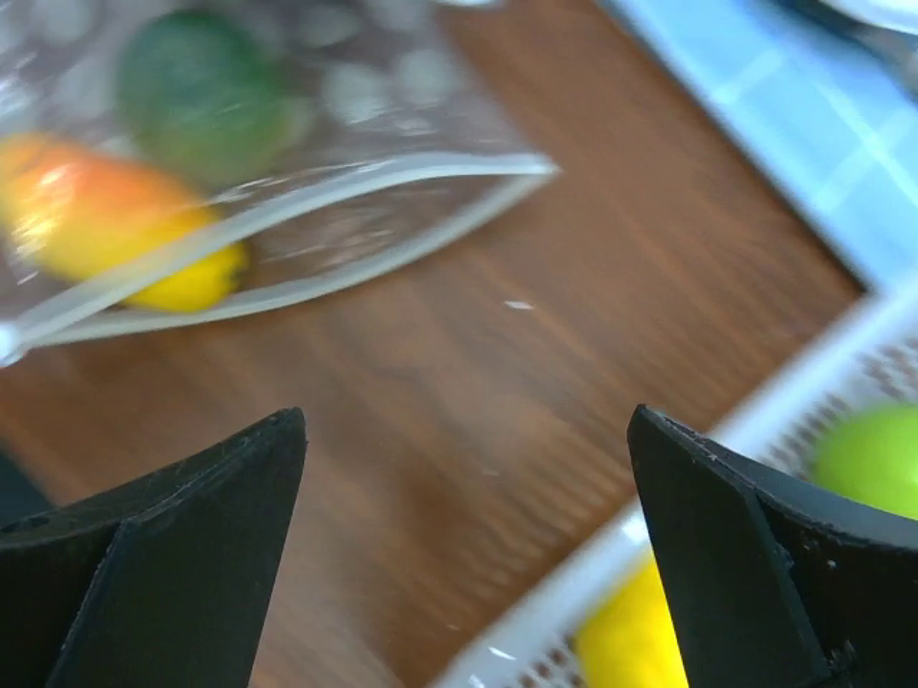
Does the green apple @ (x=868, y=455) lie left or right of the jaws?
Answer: right
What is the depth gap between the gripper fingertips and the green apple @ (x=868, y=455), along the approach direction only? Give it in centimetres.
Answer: 5.1 cm
